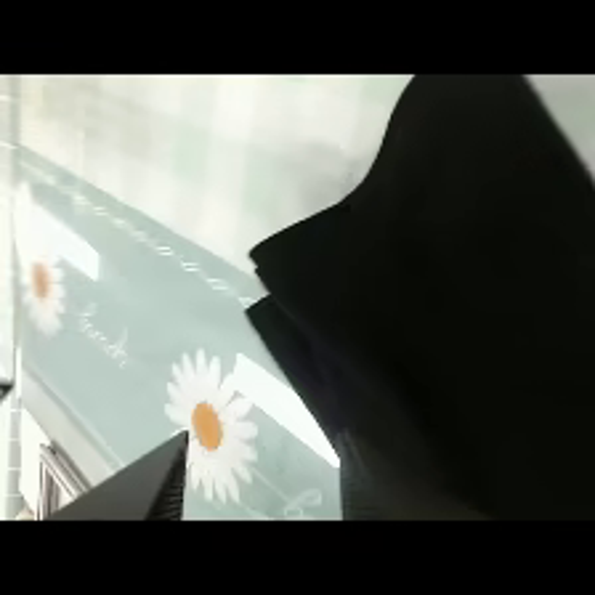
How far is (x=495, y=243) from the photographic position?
0.280 meters

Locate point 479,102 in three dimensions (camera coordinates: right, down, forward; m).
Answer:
(0.100, -0.103, 0.275)

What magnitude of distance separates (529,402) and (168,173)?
31.9cm

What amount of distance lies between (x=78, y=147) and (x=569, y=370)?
48.7cm

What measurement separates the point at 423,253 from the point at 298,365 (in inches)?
4.34

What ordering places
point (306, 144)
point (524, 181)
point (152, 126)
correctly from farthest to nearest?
point (152, 126), point (306, 144), point (524, 181)

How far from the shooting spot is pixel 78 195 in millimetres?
604

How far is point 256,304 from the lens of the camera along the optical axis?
41.0cm

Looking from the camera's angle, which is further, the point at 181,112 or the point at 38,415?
the point at 38,415

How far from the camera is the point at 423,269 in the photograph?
30.7 centimetres

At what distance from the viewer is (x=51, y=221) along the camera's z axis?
665 millimetres

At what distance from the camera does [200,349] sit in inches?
18.95

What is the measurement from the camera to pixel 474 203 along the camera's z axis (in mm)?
284

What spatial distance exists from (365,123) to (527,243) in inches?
4.37

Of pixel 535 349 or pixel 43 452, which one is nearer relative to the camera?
pixel 535 349

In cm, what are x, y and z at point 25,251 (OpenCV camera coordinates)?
(-28.2, -9.6, 73.8)

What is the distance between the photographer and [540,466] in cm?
28.3

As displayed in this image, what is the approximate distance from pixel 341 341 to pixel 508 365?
0.315 ft

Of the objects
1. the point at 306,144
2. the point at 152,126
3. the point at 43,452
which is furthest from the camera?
the point at 43,452

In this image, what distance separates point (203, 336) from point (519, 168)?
27.2 centimetres

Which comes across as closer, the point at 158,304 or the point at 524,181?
the point at 524,181

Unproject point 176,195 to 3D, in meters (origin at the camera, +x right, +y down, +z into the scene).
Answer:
(-0.064, -0.106, 0.474)

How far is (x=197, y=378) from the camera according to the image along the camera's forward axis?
0.490 metres
